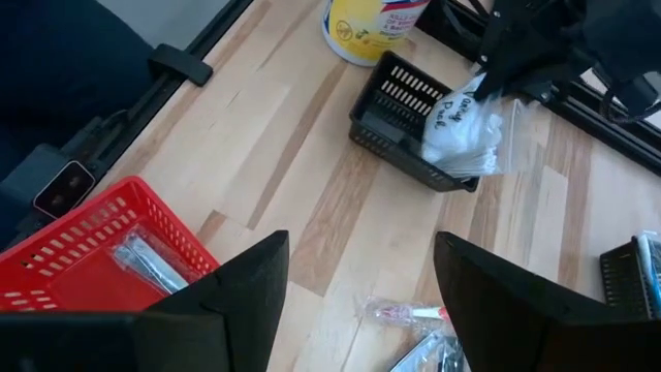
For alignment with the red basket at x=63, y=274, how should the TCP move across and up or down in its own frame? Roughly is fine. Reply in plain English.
The gripper should go 22 cm left and 10 cm down.
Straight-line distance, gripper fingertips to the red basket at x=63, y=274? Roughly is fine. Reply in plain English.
28 cm in a straight line.
